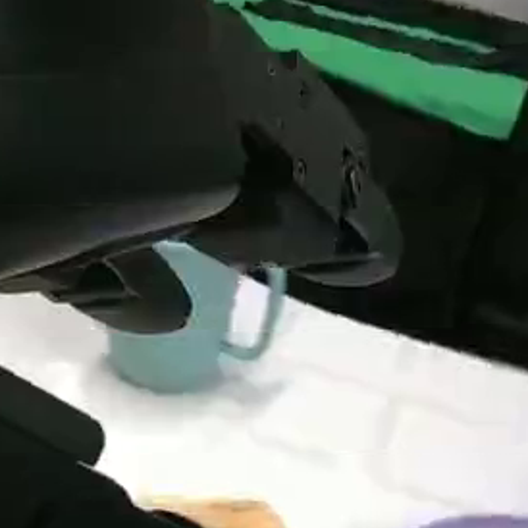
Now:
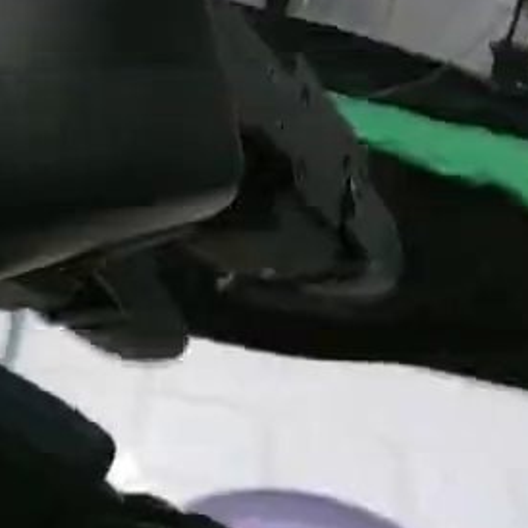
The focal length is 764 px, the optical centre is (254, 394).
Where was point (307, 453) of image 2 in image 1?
out of view
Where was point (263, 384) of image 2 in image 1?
[522, 407]
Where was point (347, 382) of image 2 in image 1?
out of view
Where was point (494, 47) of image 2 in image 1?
out of view
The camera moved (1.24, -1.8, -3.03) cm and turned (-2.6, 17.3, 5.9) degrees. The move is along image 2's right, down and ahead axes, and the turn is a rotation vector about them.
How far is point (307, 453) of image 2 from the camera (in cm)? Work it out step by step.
Same point in image 1: out of view, so can't triangulate
Depth by eye ≈ 50.6 cm
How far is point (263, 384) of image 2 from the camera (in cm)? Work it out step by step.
Same point in image 1: (522, 407)
Lens distortion: small
With the camera's turn undone = (522, 407) rotated by (2.6, -17.3, -5.9) degrees = (280, 358)
Shift in y = 358 - 384 = -26 px
Pixels from centre = 358 - 394 = -36 px
Depth = (focal length × move down - pixels from centre × move ahead) / shift = (764 × (-1.8) - (-36) × (-3.03)) / (-26) = (-1375.2 - 109.08) / (-26) = -1484.28 / (-26) = 57.1 cm
